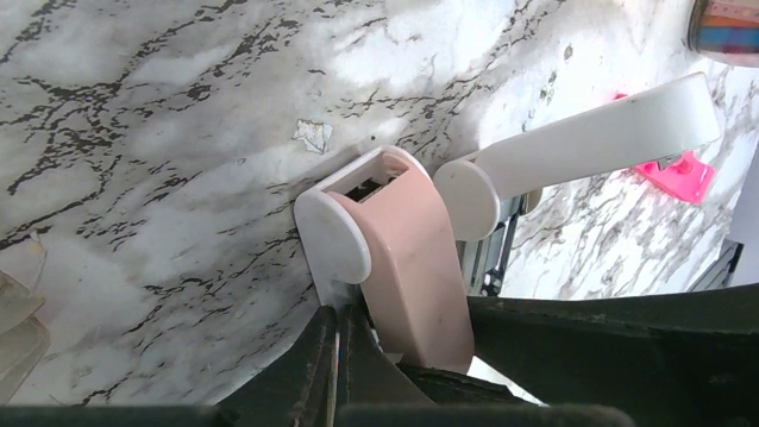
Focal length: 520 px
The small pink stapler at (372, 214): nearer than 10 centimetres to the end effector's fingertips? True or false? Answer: True.
